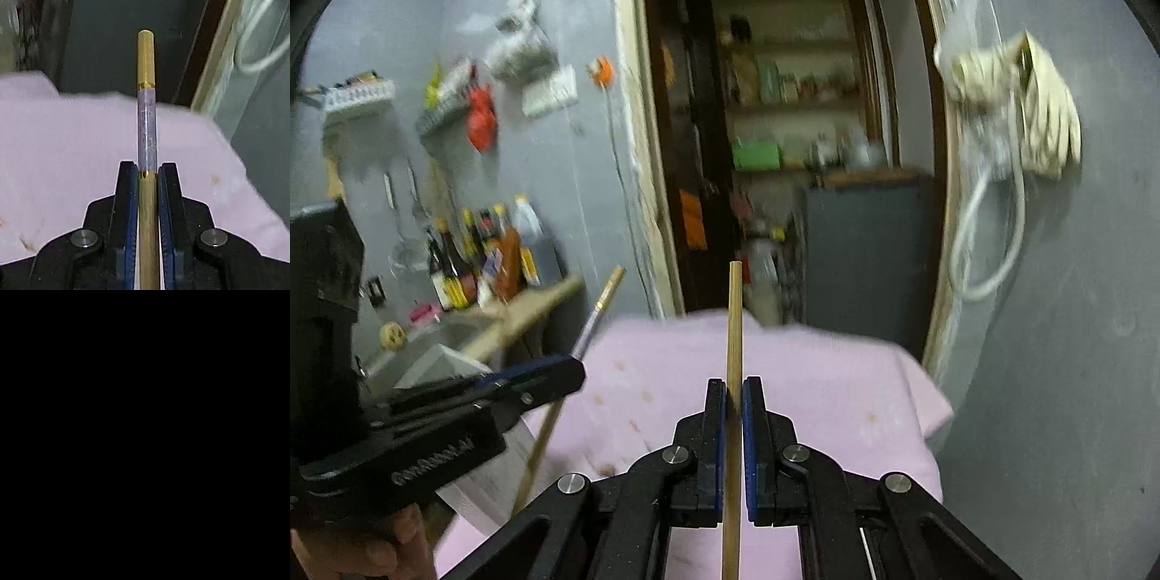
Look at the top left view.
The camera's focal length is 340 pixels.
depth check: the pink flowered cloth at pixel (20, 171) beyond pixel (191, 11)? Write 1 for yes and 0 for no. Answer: 0
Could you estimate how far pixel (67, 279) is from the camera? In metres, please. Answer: ~0.07 metres
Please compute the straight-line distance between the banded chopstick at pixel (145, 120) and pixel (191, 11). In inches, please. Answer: ~45 inches
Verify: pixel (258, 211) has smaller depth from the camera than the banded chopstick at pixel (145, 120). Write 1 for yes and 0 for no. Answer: 0
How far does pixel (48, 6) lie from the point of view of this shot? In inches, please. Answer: ~50 inches
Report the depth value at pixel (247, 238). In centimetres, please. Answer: ~37 centimetres
